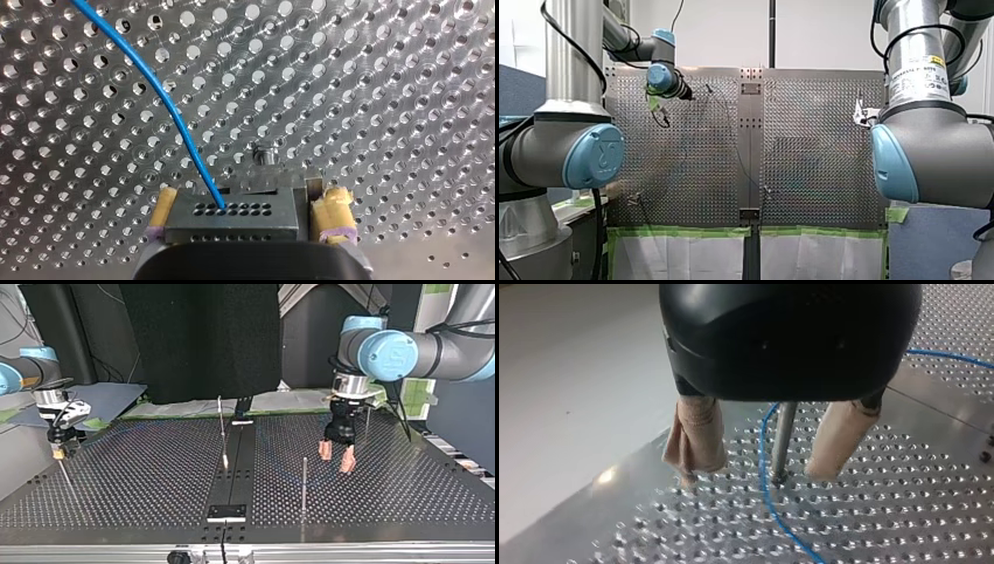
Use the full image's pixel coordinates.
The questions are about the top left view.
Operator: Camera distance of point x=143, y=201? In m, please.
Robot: The depth is 0.279m.
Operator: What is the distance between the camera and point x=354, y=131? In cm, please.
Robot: I'd say 25.3cm.
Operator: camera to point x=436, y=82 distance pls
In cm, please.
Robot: 23.6cm, roughly.
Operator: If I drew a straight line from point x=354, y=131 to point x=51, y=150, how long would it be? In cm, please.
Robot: Around 22.0cm.
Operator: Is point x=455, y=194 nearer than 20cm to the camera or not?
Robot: no
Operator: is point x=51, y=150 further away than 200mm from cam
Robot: yes
